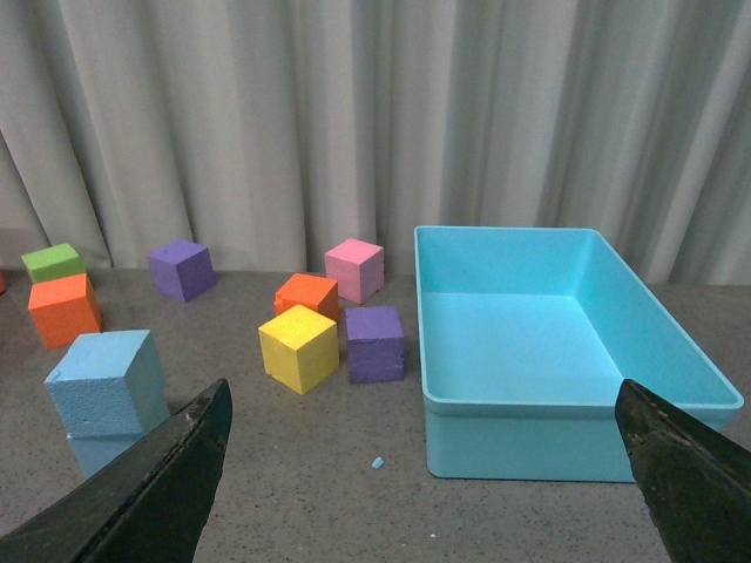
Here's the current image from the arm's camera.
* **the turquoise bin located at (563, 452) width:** 28.0 cm
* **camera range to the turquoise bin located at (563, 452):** 37.0 cm
